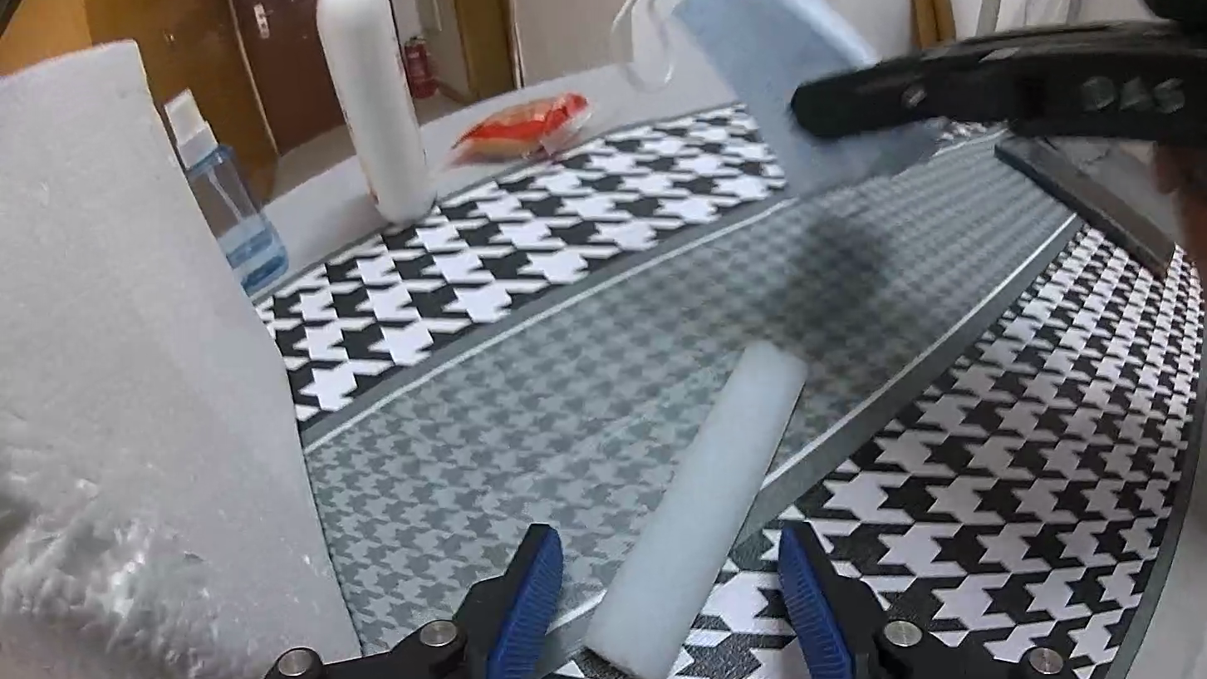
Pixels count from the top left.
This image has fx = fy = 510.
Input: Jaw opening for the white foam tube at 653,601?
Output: about 2.3 cm
